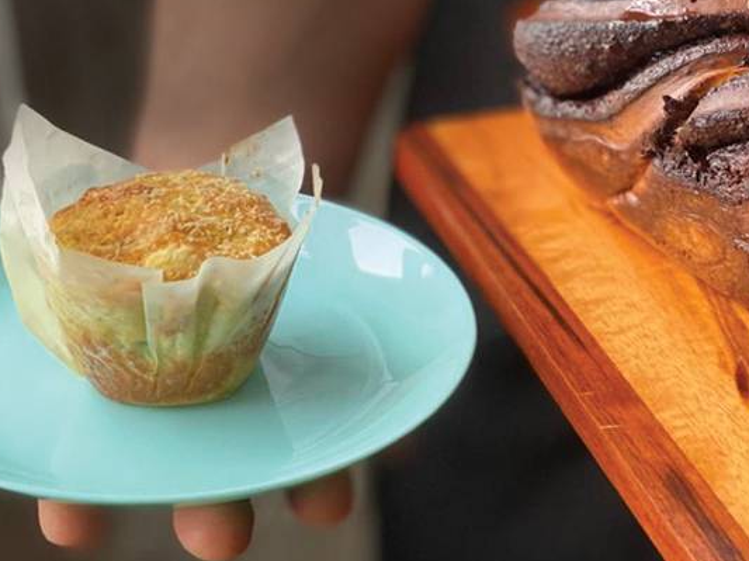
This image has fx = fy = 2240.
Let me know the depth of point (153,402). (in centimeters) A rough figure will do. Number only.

62

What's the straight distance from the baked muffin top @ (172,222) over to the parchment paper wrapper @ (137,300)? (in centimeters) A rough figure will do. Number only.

3

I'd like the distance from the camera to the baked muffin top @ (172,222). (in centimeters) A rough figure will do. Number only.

63

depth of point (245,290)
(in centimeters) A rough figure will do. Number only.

62

